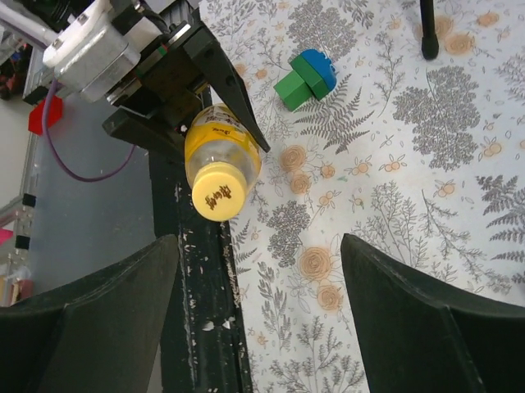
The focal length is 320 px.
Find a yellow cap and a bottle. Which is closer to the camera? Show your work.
Yellow cap: at (219, 190), depth ≈ 17.5 cm
Bottle: at (221, 151), depth ≈ 20.6 cm
Depths: 17.5 < 20.6
Answer: yellow cap
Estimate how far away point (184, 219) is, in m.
0.51
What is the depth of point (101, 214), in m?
0.62
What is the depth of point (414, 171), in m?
0.36
